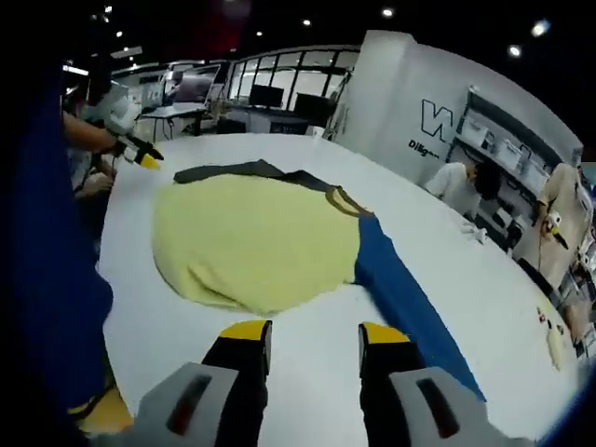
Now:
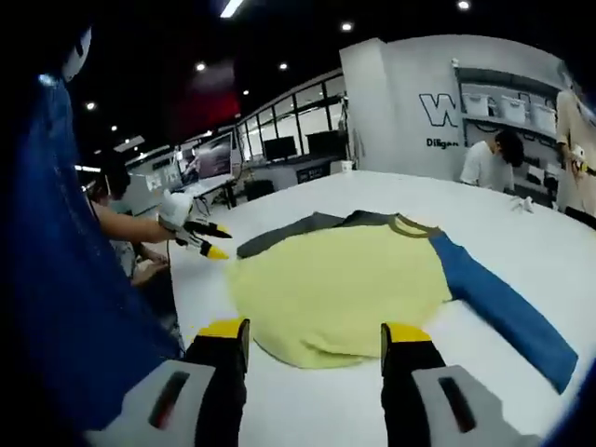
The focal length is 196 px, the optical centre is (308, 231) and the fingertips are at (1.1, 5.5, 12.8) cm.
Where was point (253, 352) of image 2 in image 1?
[149, 269]
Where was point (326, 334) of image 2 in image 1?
[215, 272]
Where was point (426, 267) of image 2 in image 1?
[342, 245]
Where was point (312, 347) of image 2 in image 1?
[197, 279]
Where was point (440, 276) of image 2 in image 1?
[352, 255]
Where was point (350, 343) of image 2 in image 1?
[233, 287]
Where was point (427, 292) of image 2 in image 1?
[332, 269]
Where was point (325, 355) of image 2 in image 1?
[206, 290]
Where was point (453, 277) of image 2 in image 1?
[366, 262]
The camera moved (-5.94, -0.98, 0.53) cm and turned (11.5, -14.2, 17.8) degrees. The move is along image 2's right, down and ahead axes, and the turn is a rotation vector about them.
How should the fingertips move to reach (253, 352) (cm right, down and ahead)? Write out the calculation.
Same point in image 1: (149, 269)
Lens distortion: too large to triangulate
Estimated depth: about 21.5 cm
Right of the camera: about -7.2 cm
Down from the camera: about 15.9 cm
From the fingertips = (right, down, depth) - fingertips = (-7.2, 15.9, 21.5) - (1.1, 5.5, 12.8) = (-8.3, 10.4, 8.7) cm
Would closing now pinch that exact spot? no
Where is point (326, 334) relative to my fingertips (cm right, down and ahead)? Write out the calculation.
Same point in image 1: (215, 272)
Lens distortion: too large to triangulate
Estimated depth: about 22.8 cm
Right of the camera: about 2.3 cm
Down from the camera: about 13.4 cm
From the fingertips = (right, down, depth) - fingertips = (2.3, 13.4, 22.8) - (1.1, 5.5, 12.8) = (1.2, 7.9, 10.0) cm
Would closing now pinch that exact spot? no
